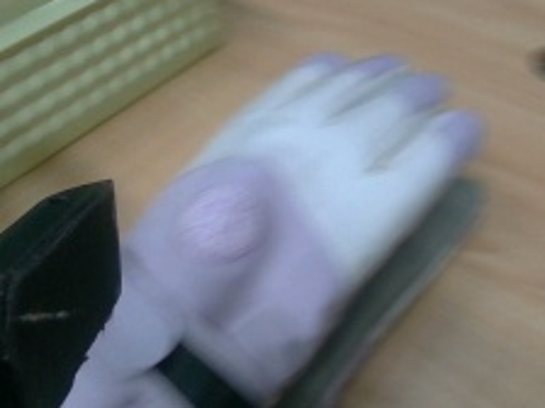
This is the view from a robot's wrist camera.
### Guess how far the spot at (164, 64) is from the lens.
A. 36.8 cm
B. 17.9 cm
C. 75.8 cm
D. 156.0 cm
A

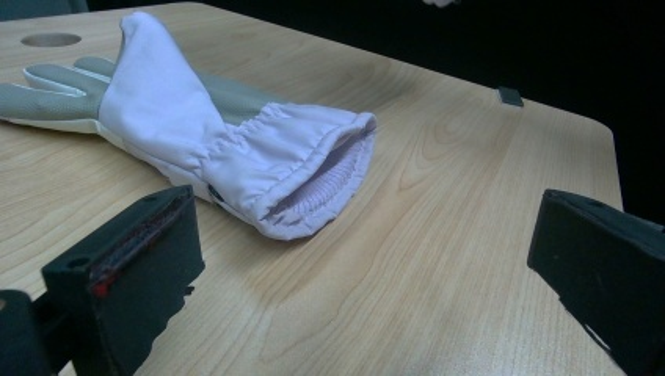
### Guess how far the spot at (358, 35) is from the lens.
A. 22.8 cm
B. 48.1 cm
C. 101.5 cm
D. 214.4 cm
B

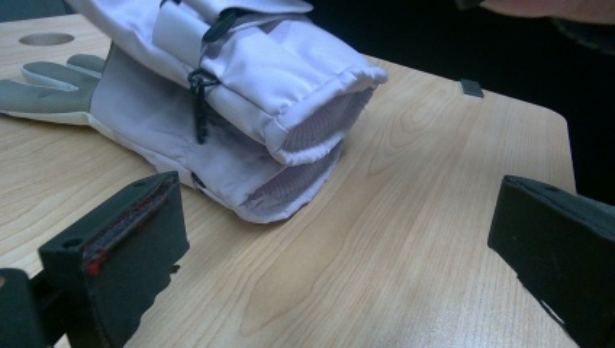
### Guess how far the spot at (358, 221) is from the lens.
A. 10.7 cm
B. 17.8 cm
B

